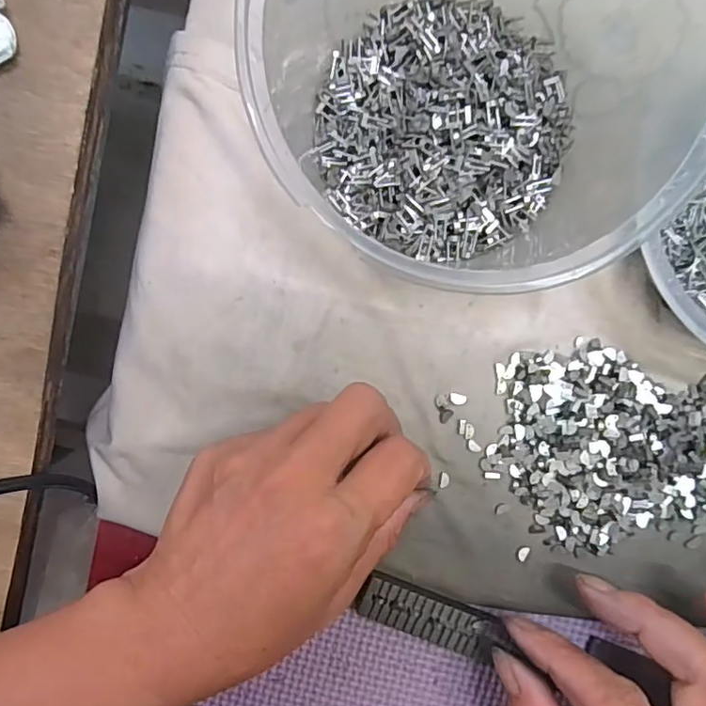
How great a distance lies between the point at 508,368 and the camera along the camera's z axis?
23.5 centimetres

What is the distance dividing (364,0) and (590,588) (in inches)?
9.83

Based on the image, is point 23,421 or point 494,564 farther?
point 494,564

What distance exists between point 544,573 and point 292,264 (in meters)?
0.168

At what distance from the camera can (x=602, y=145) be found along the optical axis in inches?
9.27

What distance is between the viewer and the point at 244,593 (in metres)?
0.167

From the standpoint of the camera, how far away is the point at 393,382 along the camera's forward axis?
0.233 meters

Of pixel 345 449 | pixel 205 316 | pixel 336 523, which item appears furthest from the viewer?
pixel 205 316

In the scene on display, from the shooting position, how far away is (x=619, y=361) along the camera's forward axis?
0.237 meters

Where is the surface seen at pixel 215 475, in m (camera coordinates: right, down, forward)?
(-0.048, 0.043, 0.185)

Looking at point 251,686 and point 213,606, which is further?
point 251,686

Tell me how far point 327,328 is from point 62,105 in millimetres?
127

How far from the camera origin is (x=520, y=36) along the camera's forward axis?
9.20 inches

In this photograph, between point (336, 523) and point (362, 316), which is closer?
point (336, 523)

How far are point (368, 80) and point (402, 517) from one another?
0.563 ft

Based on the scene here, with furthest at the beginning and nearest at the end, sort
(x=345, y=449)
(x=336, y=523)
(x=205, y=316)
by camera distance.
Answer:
(x=205, y=316) → (x=345, y=449) → (x=336, y=523)

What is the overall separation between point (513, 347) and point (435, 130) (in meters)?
0.090

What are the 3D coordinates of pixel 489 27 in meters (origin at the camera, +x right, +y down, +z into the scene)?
(0.051, -0.124, 0.230)

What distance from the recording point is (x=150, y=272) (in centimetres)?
23.2

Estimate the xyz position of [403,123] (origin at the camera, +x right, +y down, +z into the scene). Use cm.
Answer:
(1.8, -8.6, 22.0)

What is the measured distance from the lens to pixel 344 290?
0.231 metres

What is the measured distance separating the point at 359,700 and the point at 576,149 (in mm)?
250

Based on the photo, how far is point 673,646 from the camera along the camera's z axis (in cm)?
19.1
